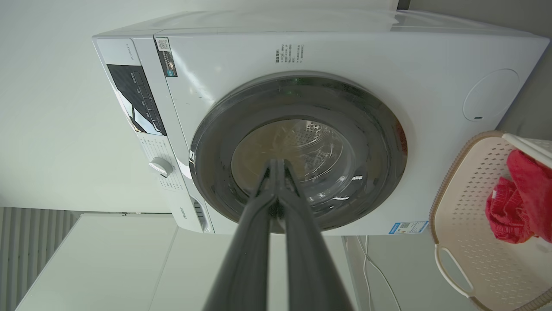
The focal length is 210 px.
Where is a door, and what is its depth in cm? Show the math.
Pixel: (379, 129)
Endpoints: (192, 140), (405, 160)
Size in the image = √((405 − 192)² + (160 − 140)²) = 214 px
True size ≈ 45.6 cm
Distance = focal length × true size / size in the image = 210 × 45.6 / 214 = 44.7 cm
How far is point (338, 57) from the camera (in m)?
0.371
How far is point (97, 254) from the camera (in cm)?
121.4
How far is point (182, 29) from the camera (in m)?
0.370
